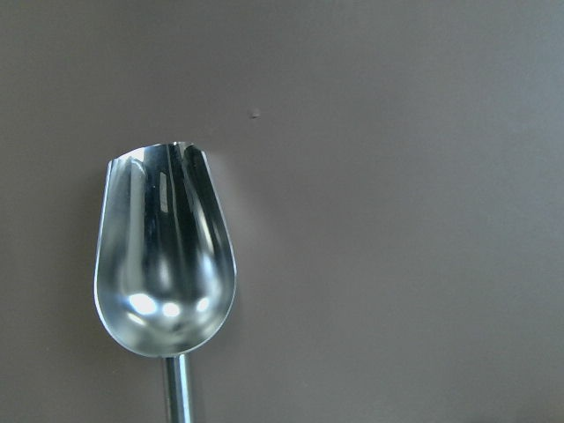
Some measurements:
Q1. the depth at point (466, 180)?
A1. ~29.0 centimeters

Q2. the depth at point (420, 159)?
A2. ~29.2 centimeters

Q3. the depth at point (65, 114)?
A3. ~31.0 centimeters

Q4. the depth at point (52, 233)?
A4. ~31.6 centimeters

Q5. the depth at point (14, 98)?
A5. ~31.2 centimeters

Q6. the depth at point (530, 68)?
A6. ~28.3 centimeters

